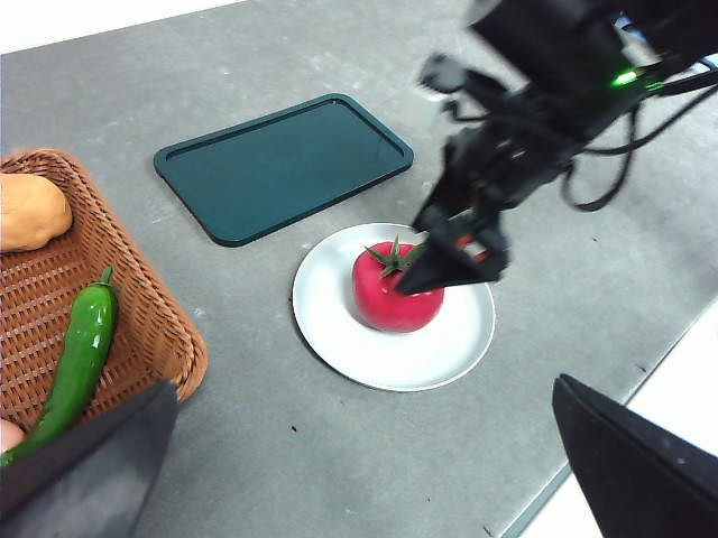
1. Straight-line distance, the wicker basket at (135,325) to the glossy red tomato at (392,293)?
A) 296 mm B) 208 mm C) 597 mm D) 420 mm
B
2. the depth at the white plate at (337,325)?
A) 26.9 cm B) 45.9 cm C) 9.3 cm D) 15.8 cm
B
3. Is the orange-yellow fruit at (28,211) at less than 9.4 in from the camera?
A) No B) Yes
A
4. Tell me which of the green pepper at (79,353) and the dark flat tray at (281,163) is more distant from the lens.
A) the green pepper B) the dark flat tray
B
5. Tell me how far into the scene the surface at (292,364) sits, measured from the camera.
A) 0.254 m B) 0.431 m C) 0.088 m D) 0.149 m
B
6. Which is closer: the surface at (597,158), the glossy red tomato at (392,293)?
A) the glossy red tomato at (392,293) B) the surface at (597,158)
A
